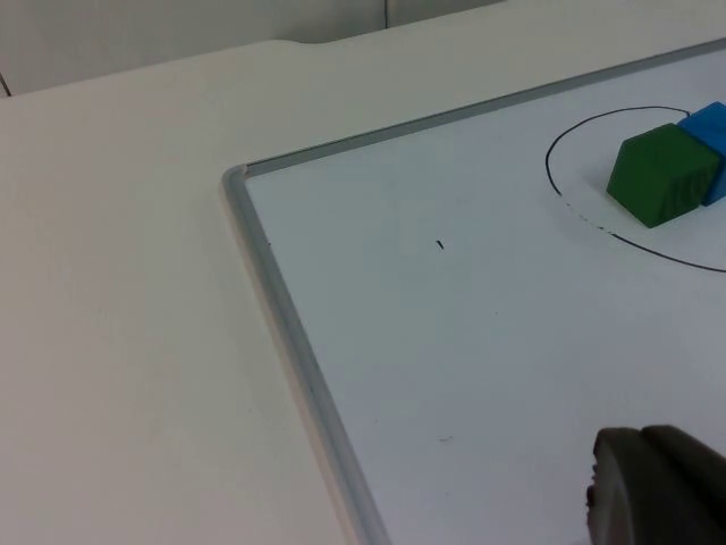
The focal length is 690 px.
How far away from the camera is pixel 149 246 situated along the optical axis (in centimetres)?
53.3

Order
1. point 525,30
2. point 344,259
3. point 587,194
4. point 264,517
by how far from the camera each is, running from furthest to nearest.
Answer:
point 525,30
point 587,194
point 344,259
point 264,517

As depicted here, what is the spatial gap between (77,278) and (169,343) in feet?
0.321

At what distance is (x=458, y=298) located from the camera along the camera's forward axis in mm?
491

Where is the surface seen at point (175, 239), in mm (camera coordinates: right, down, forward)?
(-148, -35, 538)

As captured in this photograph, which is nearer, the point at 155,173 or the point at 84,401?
the point at 84,401

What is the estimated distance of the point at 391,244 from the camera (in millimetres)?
528

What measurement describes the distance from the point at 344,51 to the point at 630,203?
0.340 m

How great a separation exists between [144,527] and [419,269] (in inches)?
9.81

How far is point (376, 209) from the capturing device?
21.85 inches

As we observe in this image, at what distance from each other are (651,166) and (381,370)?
0.820 ft

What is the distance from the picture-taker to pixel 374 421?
1.395 ft

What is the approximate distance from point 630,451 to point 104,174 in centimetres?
56.3

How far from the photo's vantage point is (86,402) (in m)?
0.440

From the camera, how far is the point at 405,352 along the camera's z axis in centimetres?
46.0

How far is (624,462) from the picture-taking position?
0.104 metres

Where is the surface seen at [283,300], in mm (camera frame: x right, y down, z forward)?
(-60, 11, 493)

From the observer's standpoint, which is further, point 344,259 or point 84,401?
point 344,259

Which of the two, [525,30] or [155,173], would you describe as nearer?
[155,173]

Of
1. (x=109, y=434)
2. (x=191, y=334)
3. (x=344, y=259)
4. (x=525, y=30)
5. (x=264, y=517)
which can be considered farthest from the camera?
(x=525, y=30)

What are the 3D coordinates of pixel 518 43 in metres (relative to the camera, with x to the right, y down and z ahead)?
(0.157, -0.250, 0.727)

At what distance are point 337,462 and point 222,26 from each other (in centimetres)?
51.3

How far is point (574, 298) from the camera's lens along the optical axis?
1.609 ft
